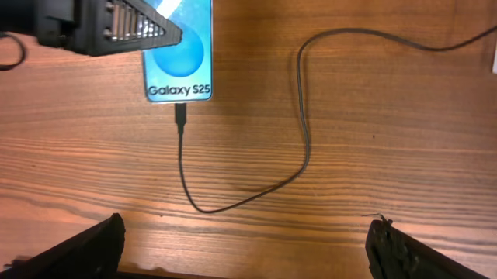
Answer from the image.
Relative to the jaws, the side-to-side position of the phone at x=176, y=64 is 7.2cm left.
The TCP, moving up or down in the tool frame to center on the phone at x=176, y=64, needs to go 3.4cm up.
The gripper's remaining advance to be level with the phone at x=176, y=64 is 19.1cm.
